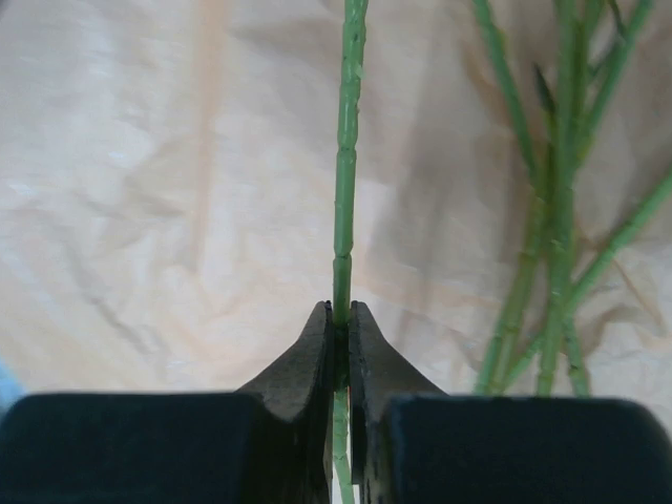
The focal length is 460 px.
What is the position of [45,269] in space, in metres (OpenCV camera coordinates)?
(-0.156, 0.009, 0.246)

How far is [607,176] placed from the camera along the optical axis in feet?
0.486

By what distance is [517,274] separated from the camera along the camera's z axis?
163 millimetres

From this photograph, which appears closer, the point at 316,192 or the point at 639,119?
the point at 639,119

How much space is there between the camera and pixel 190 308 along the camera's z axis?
0.234 metres

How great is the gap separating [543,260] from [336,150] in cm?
8.7

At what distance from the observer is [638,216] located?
14.4 cm

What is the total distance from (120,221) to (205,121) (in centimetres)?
7.4

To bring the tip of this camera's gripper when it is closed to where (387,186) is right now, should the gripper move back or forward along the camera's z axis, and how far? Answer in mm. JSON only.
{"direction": "forward", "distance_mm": 26}

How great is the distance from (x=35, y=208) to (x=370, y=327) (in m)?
0.208

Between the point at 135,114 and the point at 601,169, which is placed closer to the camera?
the point at 601,169

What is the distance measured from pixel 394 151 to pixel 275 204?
0.057 m

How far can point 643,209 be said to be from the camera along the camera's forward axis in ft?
0.470

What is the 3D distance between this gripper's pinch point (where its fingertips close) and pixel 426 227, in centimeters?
5.1

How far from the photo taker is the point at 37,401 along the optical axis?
34 mm

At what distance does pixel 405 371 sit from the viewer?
0.087m

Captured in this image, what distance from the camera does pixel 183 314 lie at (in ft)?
0.778

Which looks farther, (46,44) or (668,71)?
(46,44)

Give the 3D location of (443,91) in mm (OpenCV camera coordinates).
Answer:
(40, -59, 168)

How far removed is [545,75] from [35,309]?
27.7 centimetres

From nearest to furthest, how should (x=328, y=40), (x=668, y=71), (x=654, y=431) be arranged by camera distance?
(x=654, y=431)
(x=668, y=71)
(x=328, y=40)

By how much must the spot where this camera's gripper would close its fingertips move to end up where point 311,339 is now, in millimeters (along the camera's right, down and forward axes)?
(-8, 1, -41)

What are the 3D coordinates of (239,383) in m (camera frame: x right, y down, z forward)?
(-0.052, 0.071, 0.245)

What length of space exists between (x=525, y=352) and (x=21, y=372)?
0.291 m

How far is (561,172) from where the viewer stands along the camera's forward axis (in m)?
0.151

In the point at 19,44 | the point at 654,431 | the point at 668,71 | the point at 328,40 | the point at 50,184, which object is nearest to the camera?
the point at 654,431

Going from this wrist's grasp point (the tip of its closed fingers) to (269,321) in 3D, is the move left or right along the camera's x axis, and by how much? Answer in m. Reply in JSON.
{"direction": "left", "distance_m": 0.035}
